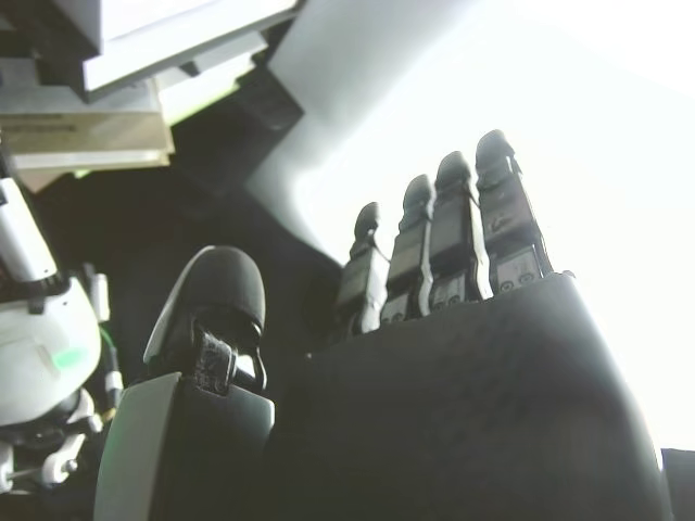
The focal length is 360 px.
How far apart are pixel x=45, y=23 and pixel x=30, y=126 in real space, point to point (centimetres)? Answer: 4.5 centimetres
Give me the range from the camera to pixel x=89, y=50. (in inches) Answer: 5.9 inches
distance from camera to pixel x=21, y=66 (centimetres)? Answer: 16.2 centimetres
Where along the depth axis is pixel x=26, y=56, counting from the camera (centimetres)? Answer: 16.4 centimetres
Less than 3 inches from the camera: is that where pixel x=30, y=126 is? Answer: no
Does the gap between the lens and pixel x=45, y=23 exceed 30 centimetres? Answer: no
